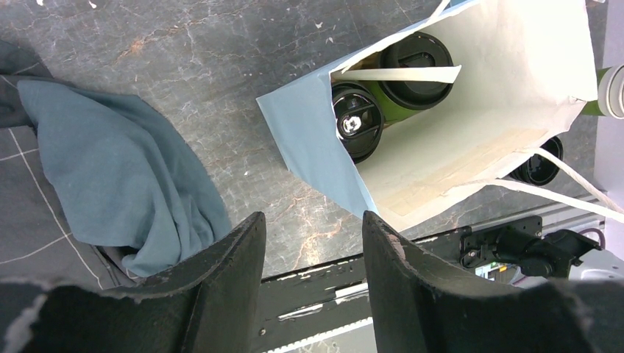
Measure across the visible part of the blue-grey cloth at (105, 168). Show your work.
Physical size ≈ 14.4 cm
Endpoints: (56, 193), (177, 133)
Size in the image = √((177 − 56)² + (193 − 133)²) = 135 px
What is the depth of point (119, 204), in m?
0.300
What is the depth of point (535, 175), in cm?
56.3
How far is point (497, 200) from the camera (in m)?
0.604
